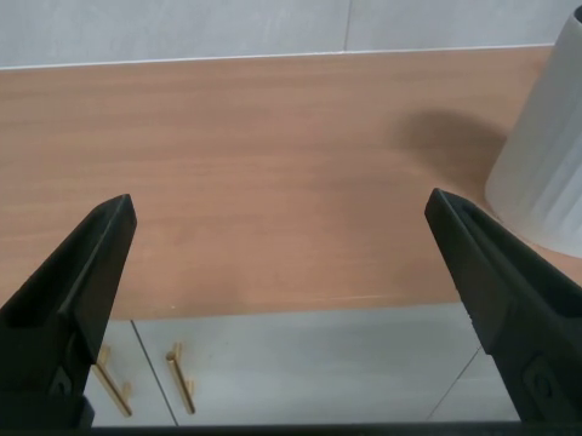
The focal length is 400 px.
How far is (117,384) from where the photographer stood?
0.445 m

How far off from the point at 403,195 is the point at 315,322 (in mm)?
196

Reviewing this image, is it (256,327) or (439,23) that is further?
(439,23)

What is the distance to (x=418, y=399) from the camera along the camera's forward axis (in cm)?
62.1

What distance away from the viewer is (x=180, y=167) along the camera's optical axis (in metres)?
0.506

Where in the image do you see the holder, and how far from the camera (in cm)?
(576, 145), 36.8 cm

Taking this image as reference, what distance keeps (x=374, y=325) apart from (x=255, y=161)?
25.5 cm

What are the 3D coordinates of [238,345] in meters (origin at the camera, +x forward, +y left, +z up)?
(0.398, 0.055, -0.131)

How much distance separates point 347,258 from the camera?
405 millimetres

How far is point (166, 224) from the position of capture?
1.406 feet

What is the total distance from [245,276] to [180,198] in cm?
14.5

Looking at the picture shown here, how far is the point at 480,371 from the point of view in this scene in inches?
21.83

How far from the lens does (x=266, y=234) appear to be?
0.424 metres

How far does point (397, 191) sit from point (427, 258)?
0.107 m

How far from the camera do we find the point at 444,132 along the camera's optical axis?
0.592 metres

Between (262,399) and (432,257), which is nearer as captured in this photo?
(432,257)

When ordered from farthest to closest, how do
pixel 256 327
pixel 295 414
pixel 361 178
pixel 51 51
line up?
pixel 51 51 → pixel 295 414 → pixel 361 178 → pixel 256 327

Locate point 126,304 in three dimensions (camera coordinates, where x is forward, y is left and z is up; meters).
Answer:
(0.350, 0.152, -0.080)
